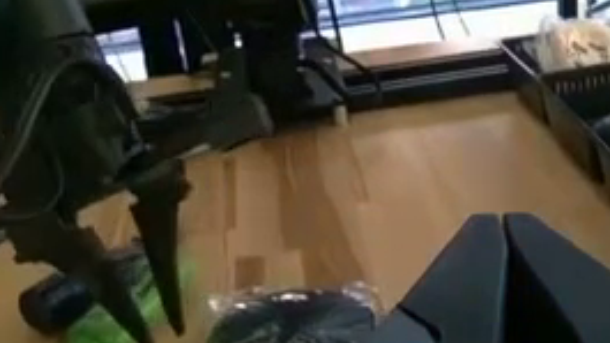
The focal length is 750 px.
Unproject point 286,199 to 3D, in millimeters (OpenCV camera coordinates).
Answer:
(-11, 20, 592)

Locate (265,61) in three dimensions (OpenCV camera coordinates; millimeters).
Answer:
(-33, -104, 710)

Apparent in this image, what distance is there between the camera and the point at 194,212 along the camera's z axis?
59.4cm

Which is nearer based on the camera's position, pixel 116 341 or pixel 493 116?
pixel 116 341

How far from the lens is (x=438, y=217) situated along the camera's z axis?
53.4 cm

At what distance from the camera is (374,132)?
679mm

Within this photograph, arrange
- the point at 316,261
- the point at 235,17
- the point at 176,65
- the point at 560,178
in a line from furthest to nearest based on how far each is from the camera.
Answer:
the point at 176,65 → the point at 235,17 → the point at 560,178 → the point at 316,261

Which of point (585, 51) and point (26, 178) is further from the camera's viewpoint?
point (585, 51)

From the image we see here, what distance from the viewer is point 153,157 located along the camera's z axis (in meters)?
0.390

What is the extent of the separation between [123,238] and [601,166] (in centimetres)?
34.8

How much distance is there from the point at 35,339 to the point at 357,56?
18.33 inches

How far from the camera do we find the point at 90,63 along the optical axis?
1.240ft

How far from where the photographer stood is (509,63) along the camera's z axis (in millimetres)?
706

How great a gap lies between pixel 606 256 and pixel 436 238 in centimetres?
11.4

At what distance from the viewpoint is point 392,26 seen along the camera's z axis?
139.19 inches

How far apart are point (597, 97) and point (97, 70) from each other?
0.415 m

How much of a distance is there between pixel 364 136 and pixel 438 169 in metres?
0.096

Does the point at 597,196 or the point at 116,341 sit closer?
the point at 116,341

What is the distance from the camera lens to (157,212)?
388mm

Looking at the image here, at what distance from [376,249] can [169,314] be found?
0.159 m

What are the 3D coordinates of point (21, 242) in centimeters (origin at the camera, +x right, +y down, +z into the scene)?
(-12.9, 3.2, 38.1)

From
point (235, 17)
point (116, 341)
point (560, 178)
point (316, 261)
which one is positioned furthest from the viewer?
point (235, 17)

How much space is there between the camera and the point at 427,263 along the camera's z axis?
1.599ft
